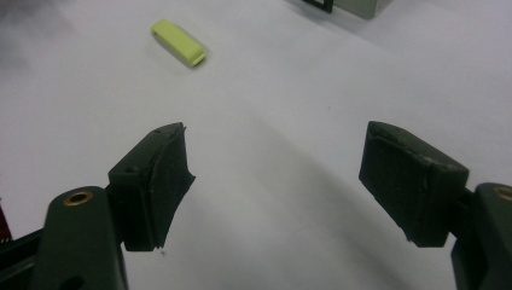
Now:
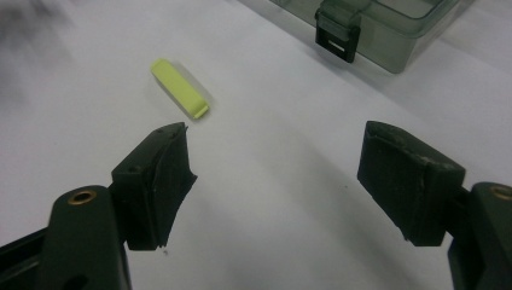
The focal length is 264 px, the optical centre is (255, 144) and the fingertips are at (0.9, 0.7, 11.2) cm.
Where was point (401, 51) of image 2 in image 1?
[369, 2]
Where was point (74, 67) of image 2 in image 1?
[75, 34]
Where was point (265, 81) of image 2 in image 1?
[256, 34]
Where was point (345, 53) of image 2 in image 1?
[324, 6]
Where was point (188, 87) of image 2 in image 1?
[187, 39]
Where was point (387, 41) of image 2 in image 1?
out of view
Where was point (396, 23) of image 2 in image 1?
out of view
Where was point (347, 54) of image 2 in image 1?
[326, 7]
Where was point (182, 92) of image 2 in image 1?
[181, 42]
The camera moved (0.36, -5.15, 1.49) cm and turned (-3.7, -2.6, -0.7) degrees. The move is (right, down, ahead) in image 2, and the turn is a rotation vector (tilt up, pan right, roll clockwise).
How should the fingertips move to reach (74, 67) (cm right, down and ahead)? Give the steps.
In image 1: (75, 34)
Lens distortion: small
With the camera's turn undone = (75, 34) rotated by (3.7, 2.6, 0.7) degrees = (89, 15)
Parallax in y = 15 - 67 = -52 px
Pixels from centre = 15 - 144 = -129 px
Depth = (focal length × move down - pixels from centre × move ahead) / parallax = (264 × (-5.15) - (-129) × 1.49) / (-52) = (-1359.6 - (-192.21)) / (-52) = -1167.39 / (-52) = 22.4 cm
Right of the camera ≈ -15.6 cm
Down from the camera ≈ -6.7 cm
Offset = (right, down, depth) - fingertips = (-15.6, -6.7, 22.4) - (0.9, 0.7, 11.2) = (-16.5, -7.4, 11.2) cm
Between the fingers? no
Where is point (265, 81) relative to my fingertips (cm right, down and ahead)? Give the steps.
In image 1: (256, 34)
Lens distortion: small
With the camera's turn undone = (256, 34) rotated by (3.7, 2.6, 0.7) degrees = (270, 13)
Parallax in y = 13 - 81 = -68 px
Pixels from centre = 13 - 144 = -131 px
Depth = (focal length × move down - pixels from centre × move ahead) / parallax = (264 × (-5.15) - (-131) × 1.49) / (-68) = (-1359.6 - (-195.19)) / (-68) = -1164.41 / (-68) = 17.1 cm
Right of the camera = (x - centre x) × depth / focal length = (265 - 255) × 17.1 / 264 = 0.6 cm
Down from the camera = (y - centre y) × depth / focal length = (81 - 144) × 17.1 / 264 = -4.1 cm
Offset = (right, down, depth) - fingertips = (0.6, -4.1, 17.1) - (0.9, 0.7, 11.2) = (-0.3, -4.8, 5.9) cm
Between the fingers? no
